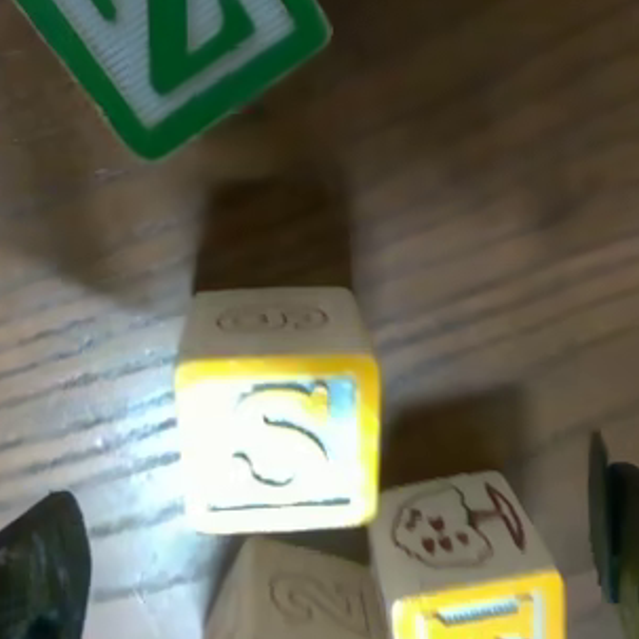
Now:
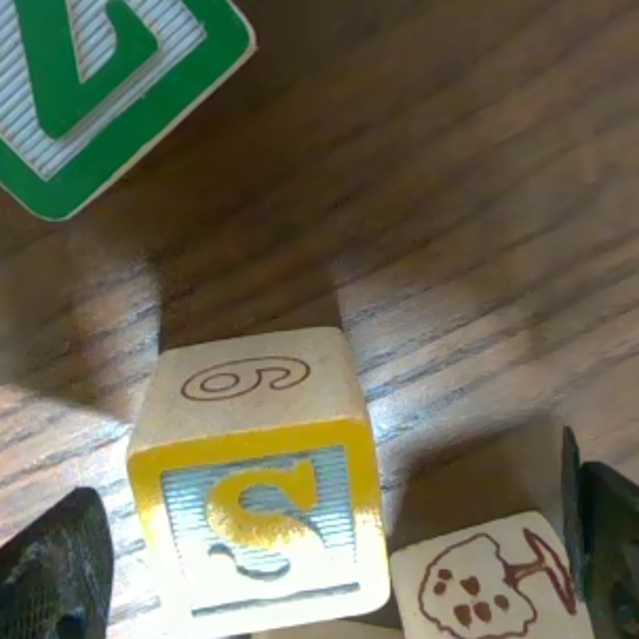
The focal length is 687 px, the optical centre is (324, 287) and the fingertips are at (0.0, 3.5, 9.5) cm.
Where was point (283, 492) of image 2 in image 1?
[301, 413]
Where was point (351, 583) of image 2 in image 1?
[343, 498]
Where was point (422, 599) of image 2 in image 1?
[395, 532]
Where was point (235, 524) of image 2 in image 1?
[256, 435]
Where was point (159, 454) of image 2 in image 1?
[201, 370]
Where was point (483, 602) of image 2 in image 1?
[447, 536]
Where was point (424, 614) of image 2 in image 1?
[396, 543]
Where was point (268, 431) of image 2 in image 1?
[295, 360]
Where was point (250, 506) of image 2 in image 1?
[271, 422]
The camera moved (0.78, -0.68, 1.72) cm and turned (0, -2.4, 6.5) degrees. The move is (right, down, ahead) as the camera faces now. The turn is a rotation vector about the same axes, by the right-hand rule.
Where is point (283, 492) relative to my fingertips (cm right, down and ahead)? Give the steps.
Same point in image 1: (301, 413)
Lens distortion: small
Corrected for the turn = (301, 413) rotated by (0, 2.4, -6.5) degrees = (344, 413)
Disparity in y = 413 - 492 = -79 px
Pixels from centre = 413 - 287 = 126 px
Depth = (focal length · move down - pixels from centre · move ahead) / disparity = (687 · (-0.68) - 126 · 1.72) / (-79) = (-467.16 - 216.72) / (-79) = -683.88 / (-79) = 8.7 cm
Right of the camera = (x - centre x) · depth / focal length = (283 - 324) · 8.7 / 687 = -0.5 cm
Down from the camera = (y - centre y) · depth / focal length = (492 - 287) · 8.7 / 687 = 2.6 cm
From the fingertips = (right, down, depth) - fingertips = (-0.5, 2.6, 8.7) - (0.0, 3.5, 9.5) = (-0.5, -0.9, -0.8) cm
Between the fingers? maybe
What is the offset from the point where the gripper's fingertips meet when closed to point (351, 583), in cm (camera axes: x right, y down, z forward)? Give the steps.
Same point in image 1: (343, 498)
Lens distortion: small
Corrected for the turn = (343, 498) rotated by (0, 2.4, -6.5) degrees = (396, 493)
Disparity in y = 493 - 583 = -90 px
Pixels from centre = 493 - 287 = 206 px
Depth = (focal length · move down - pixels from centre · move ahead) / disparity = (687 · (-0.68) - 206 · 1.72) / (-90) = (-467.16 - 354.32) / (-90) = -821.48 / (-90) = 9.1 cm
Right of the camera = (x - centre x) · depth / focal length = (351 - 324) · 9.1 / 687 = 0.4 cm
Down from the camera = (y - centre y) · depth / focal length = (583 - 287) · 9.1 / 687 = 3.9 cm
From the fingertips = (right, down, depth) - fingertips = (0.4, 3.9, 9.1) - (0.0, 3.5, 9.5) = (0.4, 0.4, -0.4) cm
Between the fingers? yes
